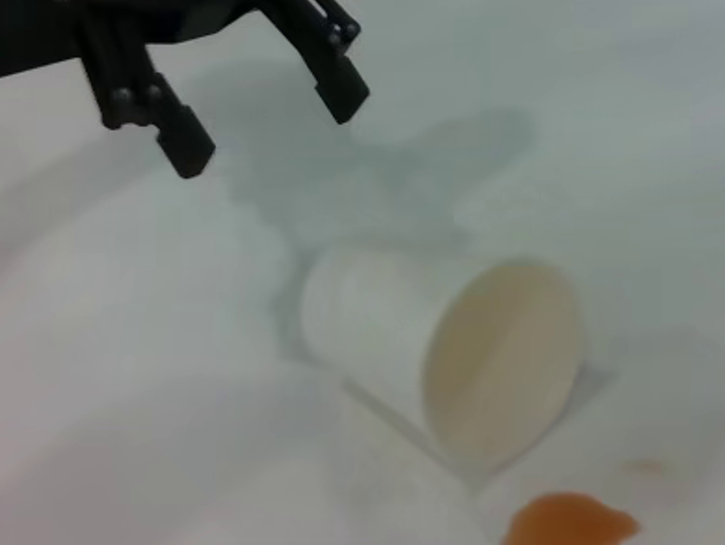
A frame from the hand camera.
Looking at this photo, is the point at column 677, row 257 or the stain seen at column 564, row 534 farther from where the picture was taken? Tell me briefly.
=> The point at column 677, row 257 is further away.
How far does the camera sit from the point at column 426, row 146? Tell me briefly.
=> Close to 59.6 centimetres.
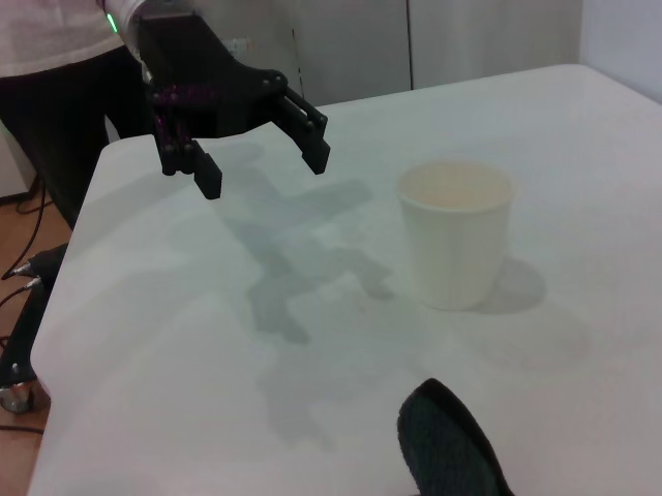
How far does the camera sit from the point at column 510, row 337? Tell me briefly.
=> Close to 40.6 centimetres.
